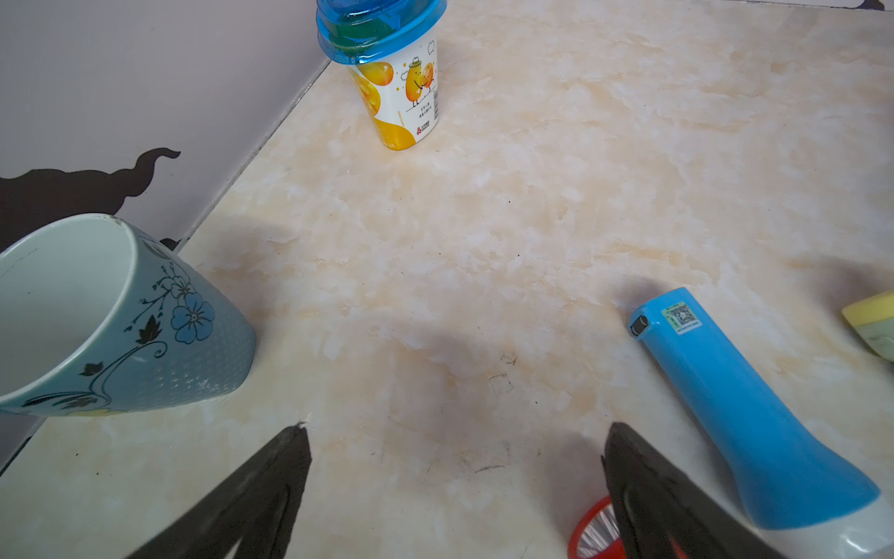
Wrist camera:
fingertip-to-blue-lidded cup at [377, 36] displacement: Left by 0.049 m, up by 0.125 m, forward by 0.191 m
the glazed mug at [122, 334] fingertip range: 0.140 m
